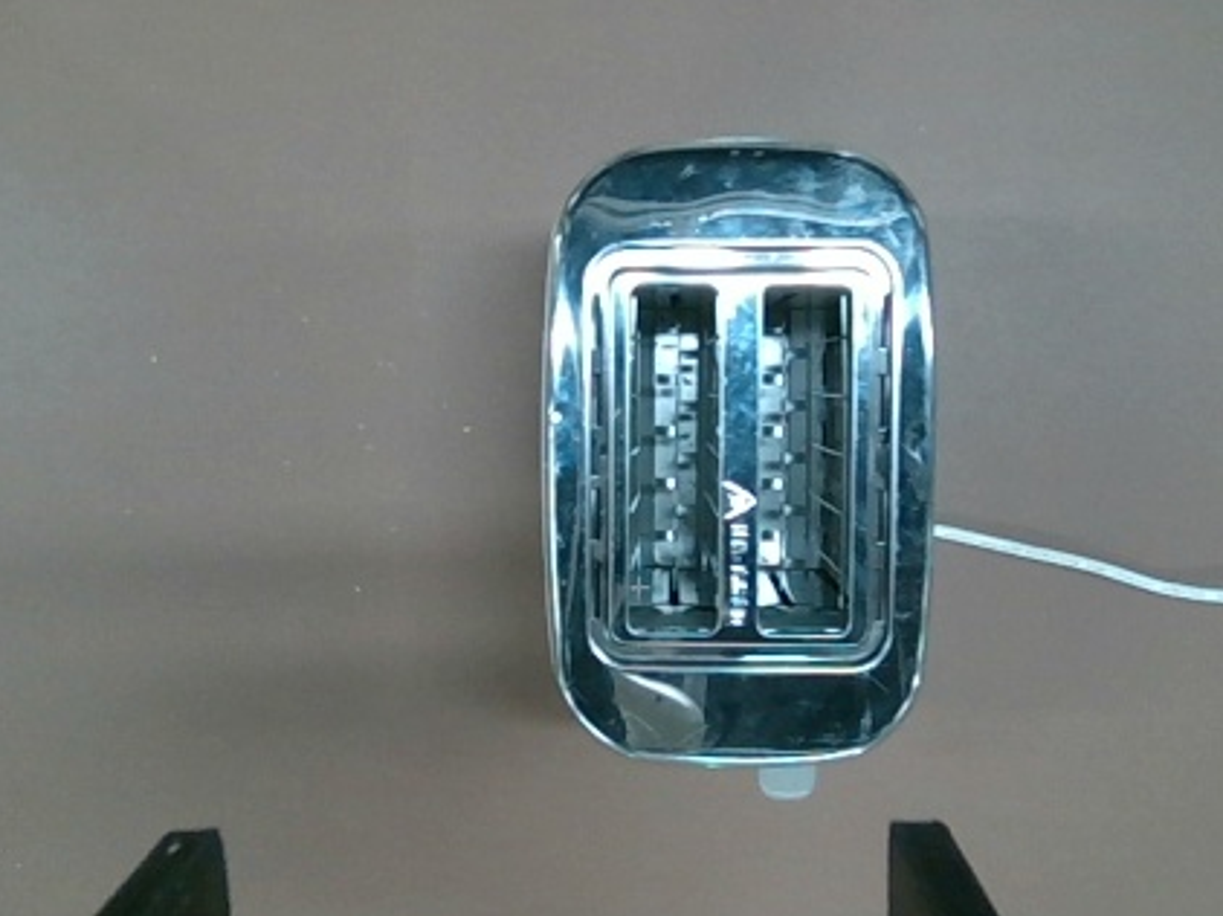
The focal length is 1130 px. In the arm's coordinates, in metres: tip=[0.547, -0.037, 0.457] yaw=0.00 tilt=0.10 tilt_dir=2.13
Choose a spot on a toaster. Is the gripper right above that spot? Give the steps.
Toaster: pixel (743, 491)
Going straight down, the gripper lands at: (638, 554)
Error right in the image ≈ 0.043 m
Error up in the image ≈ 0.027 m
Image right, in the arm's axes = (cos(yaw), sin(yaw)) = (cos(0.00), sin(0.00)) = (1.000, 0.000)
Image up, in the arm's axes = (-sin(yaw), cos(yaw)) = (0.000, 1.000)
Move = error right * image right + error up * image up = 0.043 * (1.000, 0.000) + 0.027 * (0.000, 1.000) = (0.043, 0.027) m
New position = tip + move = (0.547, -0.037) + (0.043, 0.027) = (0.590, -0.010) m
Distance to move = sqrt(0.043^2 + 0.027^2) = 0.051 m
Lined up (within 0.02 m)? 0.051 >= 0.02, so no
